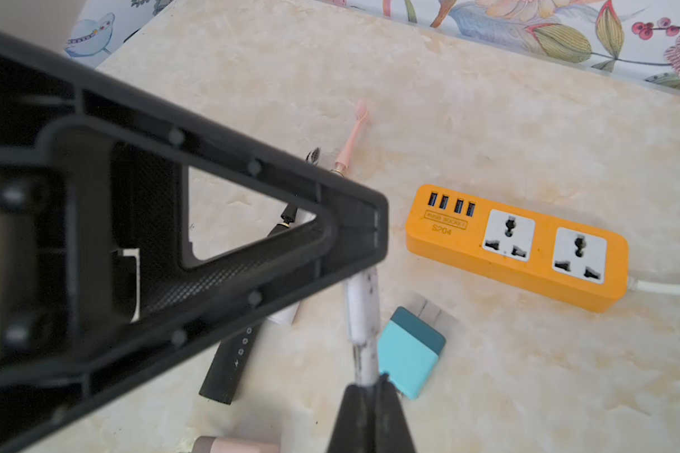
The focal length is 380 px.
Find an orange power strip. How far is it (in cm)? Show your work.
Pixel: (554, 257)
Opposite edges: (507, 283), (530, 211)
Size in pixels = √((530 - 507)² + (283 - 211)²) = 76 px
Real size ≈ 5.5 cm
Distance = focal length · real size / size in pixels = 380 · 5.5 / 76 = 27.5 cm
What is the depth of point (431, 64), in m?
0.429
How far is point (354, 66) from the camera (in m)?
0.442
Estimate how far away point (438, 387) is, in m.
0.269
